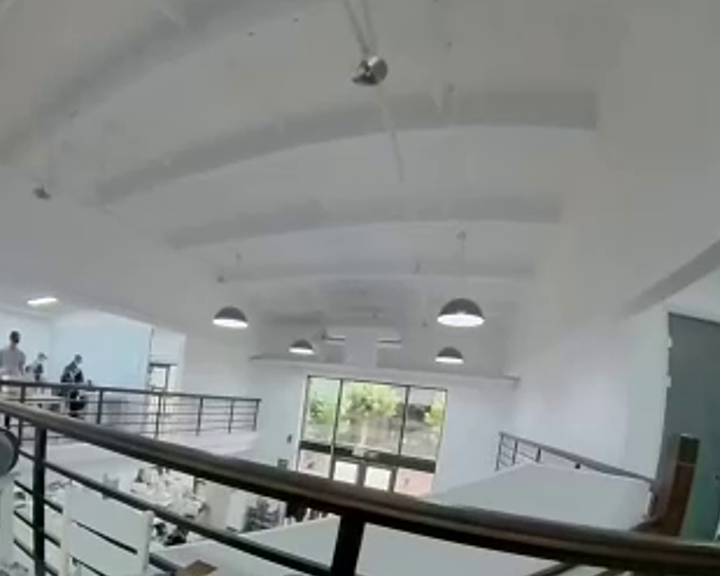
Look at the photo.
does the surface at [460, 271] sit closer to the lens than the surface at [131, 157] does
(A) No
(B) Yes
(A)
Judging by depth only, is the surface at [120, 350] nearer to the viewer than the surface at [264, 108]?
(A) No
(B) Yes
(A)
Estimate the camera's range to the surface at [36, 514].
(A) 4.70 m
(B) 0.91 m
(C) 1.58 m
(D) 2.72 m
(B)
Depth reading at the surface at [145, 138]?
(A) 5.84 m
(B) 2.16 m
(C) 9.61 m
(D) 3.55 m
(D)
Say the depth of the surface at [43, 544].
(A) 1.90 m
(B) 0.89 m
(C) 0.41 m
(B)
